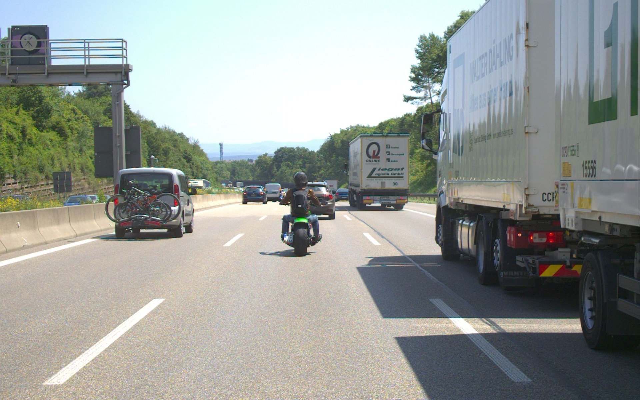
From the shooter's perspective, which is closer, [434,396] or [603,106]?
[434,396]

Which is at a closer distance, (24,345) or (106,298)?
(24,345)

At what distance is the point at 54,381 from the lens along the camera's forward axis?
8.46 meters

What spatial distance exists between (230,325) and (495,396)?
432cm

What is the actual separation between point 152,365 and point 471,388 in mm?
2702

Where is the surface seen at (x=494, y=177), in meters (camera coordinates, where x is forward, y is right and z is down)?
(15.80, 2.45, -0.26)

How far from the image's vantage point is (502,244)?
15.5 m

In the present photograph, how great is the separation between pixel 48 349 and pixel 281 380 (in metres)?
2.64

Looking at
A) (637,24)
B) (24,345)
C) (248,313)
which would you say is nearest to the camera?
(637,24)

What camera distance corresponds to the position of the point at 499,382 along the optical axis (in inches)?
340

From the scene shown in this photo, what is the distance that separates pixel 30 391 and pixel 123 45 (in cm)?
3659

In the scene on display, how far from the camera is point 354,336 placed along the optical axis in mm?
11061

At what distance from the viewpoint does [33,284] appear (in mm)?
16402

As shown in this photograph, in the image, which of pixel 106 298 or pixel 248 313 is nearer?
pixel 248 313

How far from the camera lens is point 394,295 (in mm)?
14984

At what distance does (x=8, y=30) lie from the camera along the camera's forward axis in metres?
44.7

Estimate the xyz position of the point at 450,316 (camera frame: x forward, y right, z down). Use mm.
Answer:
(12783, 1486, 1339)

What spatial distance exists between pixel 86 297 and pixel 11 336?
3.61 metres

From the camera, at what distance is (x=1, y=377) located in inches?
342

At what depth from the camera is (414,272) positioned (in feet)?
61.0

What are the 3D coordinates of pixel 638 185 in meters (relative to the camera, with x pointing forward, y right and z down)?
(8.74, 2.45, -0.08)

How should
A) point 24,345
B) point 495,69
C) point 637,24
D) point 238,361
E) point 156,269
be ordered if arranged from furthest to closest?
point 156,269 → point 495,69 → point 24,345 → point 238,361 → point 637,24

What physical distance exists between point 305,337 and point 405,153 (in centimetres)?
4841
